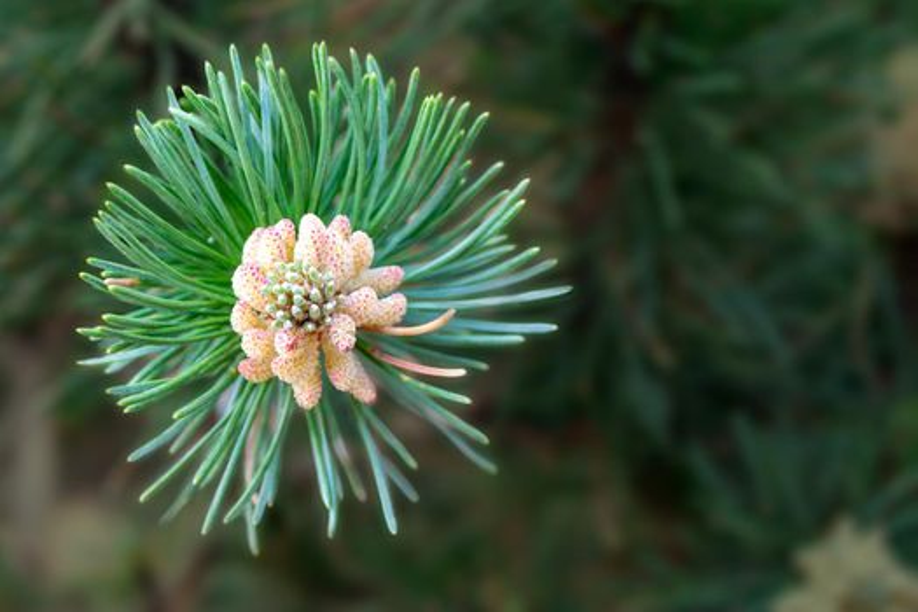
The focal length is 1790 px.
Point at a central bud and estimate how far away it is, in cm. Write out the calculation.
Position in the image: (299, 296)
Edges: (266, 284), (333, 310)
Size in pixels = √((333 − 266)² + (310 − 284)²) = 72 px
Physical size ≈ 1.3 cm
Depth = focal length × physical size / size in pixels = 1790 × 1.3 / 72 = 32.3 cm
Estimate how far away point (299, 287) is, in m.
0.325
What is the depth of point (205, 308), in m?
0.336
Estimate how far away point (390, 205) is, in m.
0.343
